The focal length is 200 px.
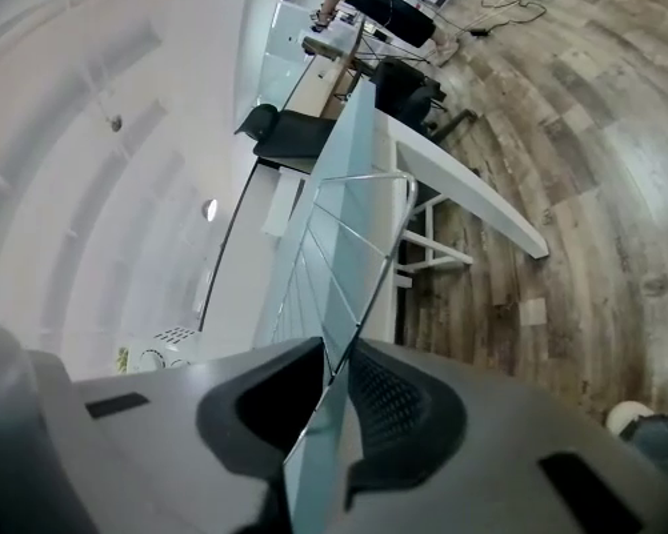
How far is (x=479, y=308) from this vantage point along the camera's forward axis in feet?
2.306

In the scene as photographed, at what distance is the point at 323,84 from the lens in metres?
1.203

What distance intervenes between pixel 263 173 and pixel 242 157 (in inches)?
138.61

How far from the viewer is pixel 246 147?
3.404 metres

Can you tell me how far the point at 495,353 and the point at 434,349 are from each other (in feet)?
0.981

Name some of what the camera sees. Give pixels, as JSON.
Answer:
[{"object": "rack", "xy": [336, 239]}]

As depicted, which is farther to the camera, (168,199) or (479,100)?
(168,199)

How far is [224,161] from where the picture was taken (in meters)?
3.632

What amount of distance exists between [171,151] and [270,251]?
4.258 meters

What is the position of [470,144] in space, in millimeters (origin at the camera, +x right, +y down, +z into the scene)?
(723, -630, 819)

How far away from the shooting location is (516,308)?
1.829 feet

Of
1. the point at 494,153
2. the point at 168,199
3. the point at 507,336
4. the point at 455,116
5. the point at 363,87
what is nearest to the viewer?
the point at 363,87

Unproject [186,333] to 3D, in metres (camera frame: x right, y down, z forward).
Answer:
(-0.370, 0.176, 0.437)

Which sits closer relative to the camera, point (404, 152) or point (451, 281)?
point (404, 152)

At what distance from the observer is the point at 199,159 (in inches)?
135.49

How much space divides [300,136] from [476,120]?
969 millimetres

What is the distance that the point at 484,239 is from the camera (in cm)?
72.9

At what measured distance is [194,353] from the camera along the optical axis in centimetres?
35.1
